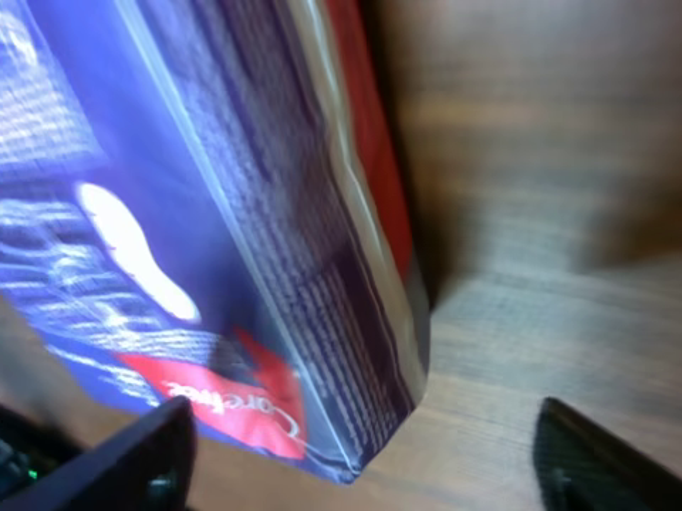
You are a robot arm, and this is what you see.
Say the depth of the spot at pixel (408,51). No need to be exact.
Approximately 97 mm

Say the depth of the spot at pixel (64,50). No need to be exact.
Approximately 67 mm

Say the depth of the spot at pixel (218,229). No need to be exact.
Approximately 76 mm

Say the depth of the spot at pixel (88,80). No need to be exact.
Approximately 68 mm

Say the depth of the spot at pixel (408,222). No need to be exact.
Approximately 114 mm

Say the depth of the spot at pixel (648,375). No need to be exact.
Approximately 112 mm

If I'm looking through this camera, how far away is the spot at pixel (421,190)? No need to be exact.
Approximately 115 mm

